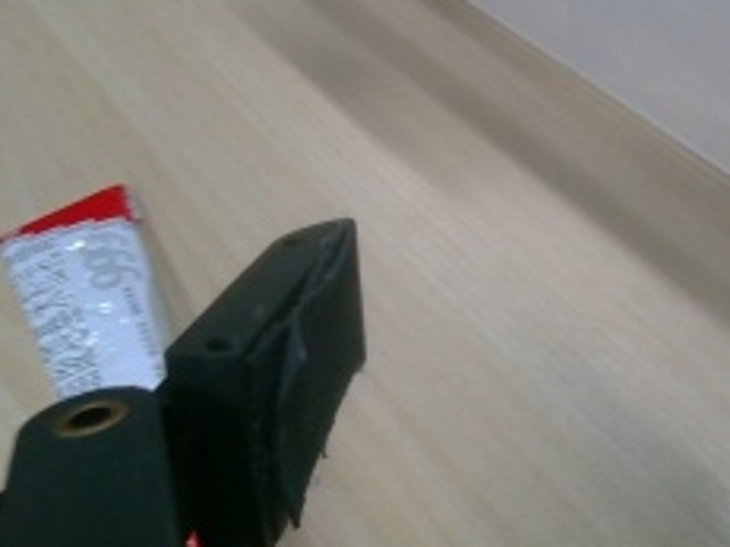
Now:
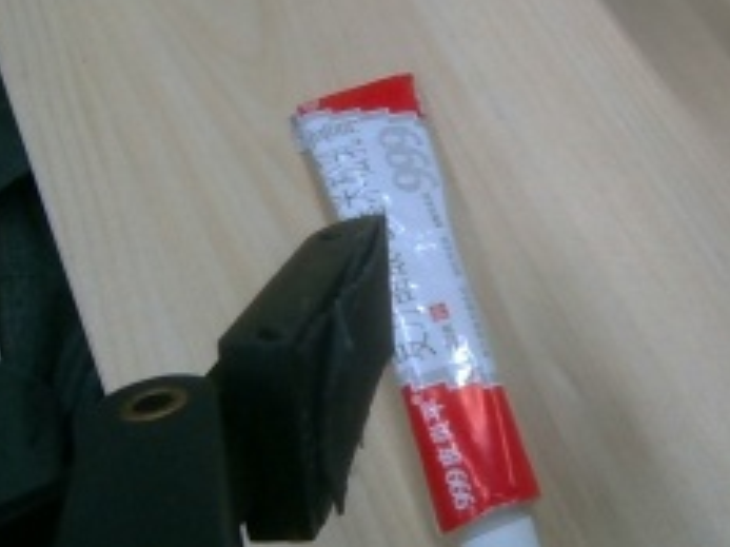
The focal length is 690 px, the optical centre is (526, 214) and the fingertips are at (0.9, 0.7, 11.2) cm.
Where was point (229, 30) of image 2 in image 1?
out of view
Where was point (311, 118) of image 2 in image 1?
[9, 245]
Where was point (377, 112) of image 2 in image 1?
[80, 224]
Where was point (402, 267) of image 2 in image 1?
[93, 359]
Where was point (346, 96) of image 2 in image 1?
[49, 218]
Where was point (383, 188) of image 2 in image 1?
[79, 291]
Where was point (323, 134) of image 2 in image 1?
[19, 256]
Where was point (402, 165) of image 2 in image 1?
[103, 267]
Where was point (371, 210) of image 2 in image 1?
[61, 314]
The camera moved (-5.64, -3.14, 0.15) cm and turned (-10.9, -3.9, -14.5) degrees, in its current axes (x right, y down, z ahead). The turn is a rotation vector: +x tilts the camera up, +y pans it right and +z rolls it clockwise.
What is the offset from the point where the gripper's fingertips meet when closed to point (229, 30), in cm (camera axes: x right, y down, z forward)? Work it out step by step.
Match in image 1: out of view, so can't triangulate
Depth by eye: about 19.4 cm
Right of the camera = (x - centre x) * depth / focal length = (229 - 526) * 19.4 / 690 = -8.4 cm
Down from the camera = (y - centre y) * depth / focal length = (30 - 214) * 19.4 / 690 = -5.2 cm
From the fingertips = (right, down, depth) - fingertips = (-8.4, -5.2, 19.4) - (0.9, 0.7, 11.2) = (-9.3, -5.9, 8.2) cm
Would closing now pinch that exact spot? no
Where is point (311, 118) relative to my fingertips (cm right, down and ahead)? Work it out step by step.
Match in image 1: (9, 245)
Lens distortion: small
Without the rotation = (9, 245) rotated by (10.9, 3.9, 14.5) degrees = (91, -7)
Parallax in x = 91 - 311 = -220 px
Pixels from centre = 91 - 526 = -435 px
Depth = (focal length * move right - pixels from centre * move ahead) / parallax = (690 * (-5.64) - (-435) * 0.15) / (-220) = (-3891.6 - (-65.25)) / (-220) = -3826.35 / (-220) = 17.4 cm
Right of the camera = (x - centre x) * depth / focal length = (311 - 526) * 17.4 / 690 = -5.4 cm
Down from the camera = (y - centre y) * depth / focal length = (118 - 214) * 17.4 / 690 = -2.4 cm
From the fingertips = (right, down, depth) - fingertips = (-5.4, -2.4, 17.4) - (0.9, 0.7, 11.2) = (-6.3, -3.1, 6.2) cm
Would closing now pinch that exact spot? no
